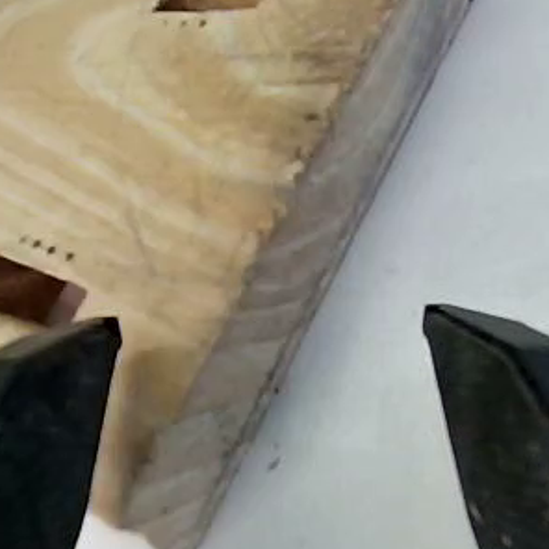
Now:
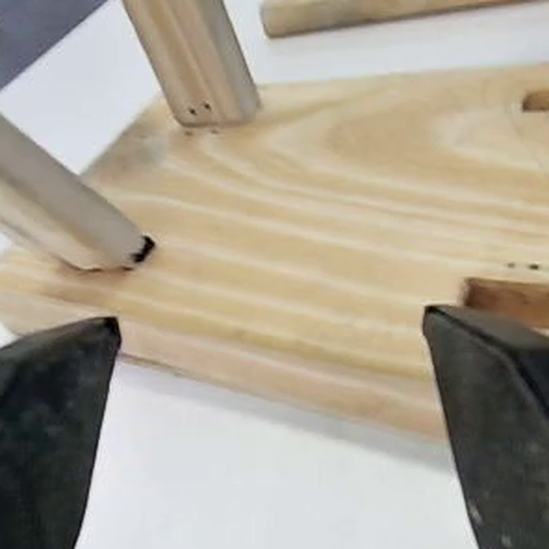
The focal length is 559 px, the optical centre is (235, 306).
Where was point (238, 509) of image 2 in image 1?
hidden
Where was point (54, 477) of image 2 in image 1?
on the gripper
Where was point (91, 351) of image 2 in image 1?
on the gripper
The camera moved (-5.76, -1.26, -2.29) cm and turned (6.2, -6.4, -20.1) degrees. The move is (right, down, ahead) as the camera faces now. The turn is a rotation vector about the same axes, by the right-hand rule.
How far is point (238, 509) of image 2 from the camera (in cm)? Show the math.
Same point in image 1: hidden, so can't triangulate
Estimated depth: about 16.1 cm
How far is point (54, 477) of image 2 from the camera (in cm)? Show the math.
Same point in image 1: it moves with the camera, so can't triangulate
Estimated depth: about 7.4 cm
